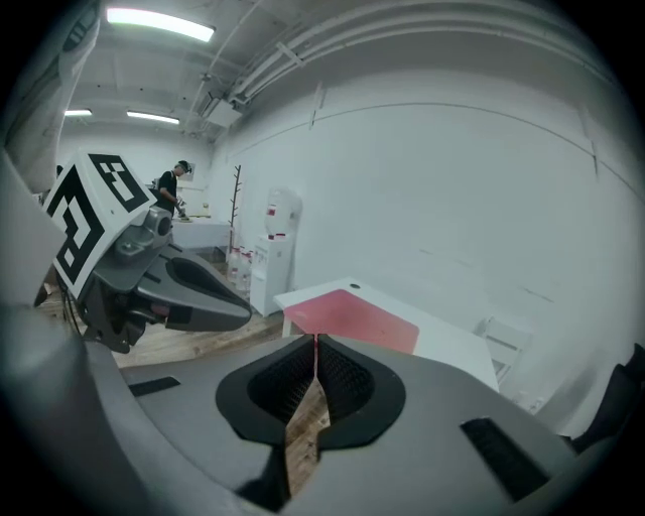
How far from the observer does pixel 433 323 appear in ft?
2.000

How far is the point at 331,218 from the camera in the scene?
1214mm

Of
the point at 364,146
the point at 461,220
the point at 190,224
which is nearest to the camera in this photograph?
the point at 461,220

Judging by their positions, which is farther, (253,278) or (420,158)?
(253,278)

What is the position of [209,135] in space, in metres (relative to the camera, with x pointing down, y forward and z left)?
(-3.484, 3.019, 3.197)

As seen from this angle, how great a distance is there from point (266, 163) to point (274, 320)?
1898mm

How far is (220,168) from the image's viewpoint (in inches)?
112.71

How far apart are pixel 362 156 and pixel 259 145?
170.1cm

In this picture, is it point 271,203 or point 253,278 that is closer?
point 271,203

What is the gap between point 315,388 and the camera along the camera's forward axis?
86.5 cm

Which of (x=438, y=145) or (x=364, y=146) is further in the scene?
(x=364, y=146)

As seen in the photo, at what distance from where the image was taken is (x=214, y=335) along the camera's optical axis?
3.509ft

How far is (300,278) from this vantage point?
4.809 ft

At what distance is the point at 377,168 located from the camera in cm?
95.0

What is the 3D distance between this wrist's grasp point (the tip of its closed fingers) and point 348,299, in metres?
0.635

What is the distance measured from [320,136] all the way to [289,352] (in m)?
1.641

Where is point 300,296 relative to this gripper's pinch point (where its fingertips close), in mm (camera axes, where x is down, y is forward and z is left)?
(118, 547, 85)

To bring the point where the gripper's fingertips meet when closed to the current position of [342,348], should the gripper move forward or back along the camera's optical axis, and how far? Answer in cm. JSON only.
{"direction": "back", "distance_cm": 2.3}

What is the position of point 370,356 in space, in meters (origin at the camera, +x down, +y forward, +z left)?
(0.054, 0.073, -0.027)

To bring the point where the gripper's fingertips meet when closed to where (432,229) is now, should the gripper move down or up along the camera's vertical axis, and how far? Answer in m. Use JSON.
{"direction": "up", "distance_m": 0.226}

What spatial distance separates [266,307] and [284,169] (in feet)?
4.906

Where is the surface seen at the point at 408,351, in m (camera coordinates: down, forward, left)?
(0.311, 0.421, -0.290)

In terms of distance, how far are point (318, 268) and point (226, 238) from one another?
179.0 centimetres

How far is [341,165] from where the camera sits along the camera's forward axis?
3.658 ft

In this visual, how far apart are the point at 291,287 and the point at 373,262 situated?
90.2cm

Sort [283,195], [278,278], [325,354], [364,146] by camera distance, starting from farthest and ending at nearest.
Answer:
[278,278]
[283,195]
[364,146]
[325,354]

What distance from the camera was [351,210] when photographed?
3.613ft
